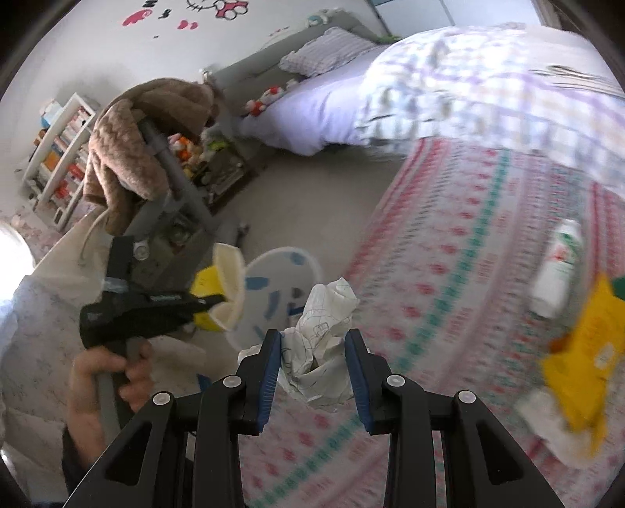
Let me know the depth of the patterned bedspread @ (468,241). Answer: 226 mm
Let me know the depth of the bin @ (281,289). Answer: 469 mm
Let me know the depth of the crumpled white paper ball @ (324,320). Answer: 133 mm
Let me know the depth of the wrapper @ (218,289). Answer: 287 mm
